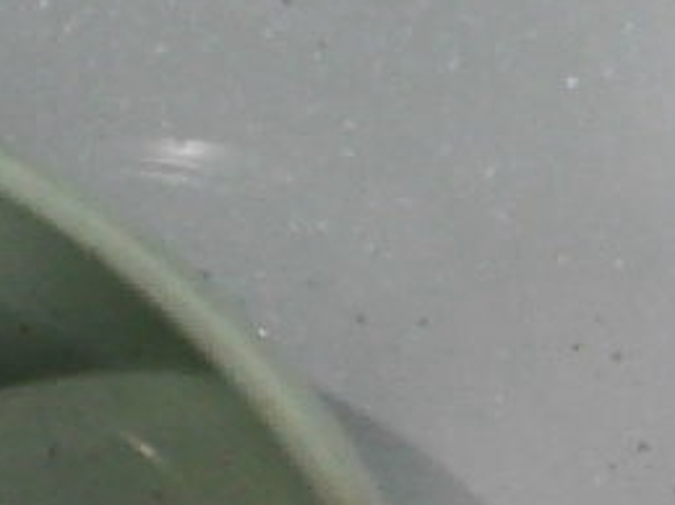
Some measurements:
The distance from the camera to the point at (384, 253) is 155 millimetres.
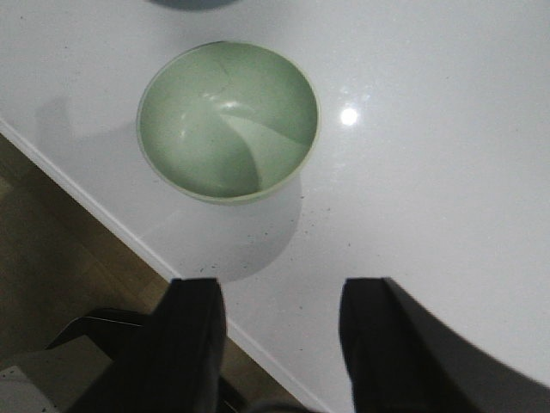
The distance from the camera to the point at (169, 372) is 80 millimetres.
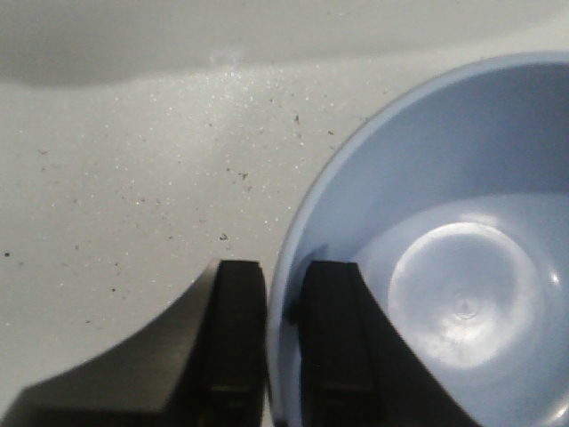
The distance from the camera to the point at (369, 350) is 81 millimetres.
